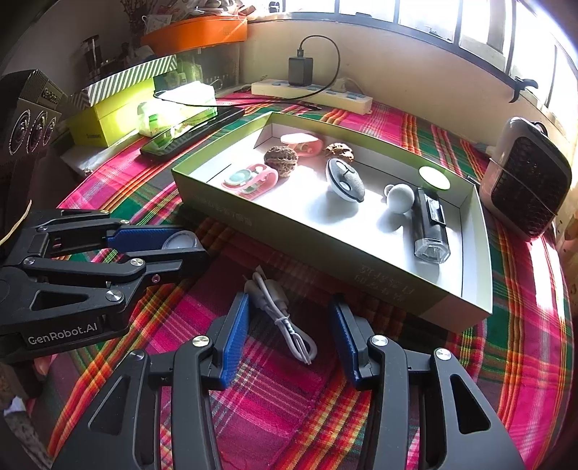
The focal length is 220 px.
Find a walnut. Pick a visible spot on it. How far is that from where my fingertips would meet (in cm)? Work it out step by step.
Where the fingertips would meet: at (289, 303), depth ~ 12.9 cm
Walnut: at (281, 157), depth ~ 18.2 cm
Forward = object depth - fingertip depth = 18.2 - 12.9 = 5.3 cm
Right of the fingertips ~ -0.6 cm
Down from the fingertips ~ -11.0 cm
Total distance = sqrt(forward**2 + right**2 + down**2) = sqrt(5.3**2 + (-0.6)**2 + (-11.0)**2) = 12.2 cm
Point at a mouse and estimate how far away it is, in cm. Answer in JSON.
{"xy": [345, 178], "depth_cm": 17.2}
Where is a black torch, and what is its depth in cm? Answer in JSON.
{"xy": [430, 223], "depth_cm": 14.0}
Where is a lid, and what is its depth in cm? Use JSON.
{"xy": [180, 240], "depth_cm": 13.4}
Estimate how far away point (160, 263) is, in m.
0.103
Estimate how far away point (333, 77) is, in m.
0.414
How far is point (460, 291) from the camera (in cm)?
12.7
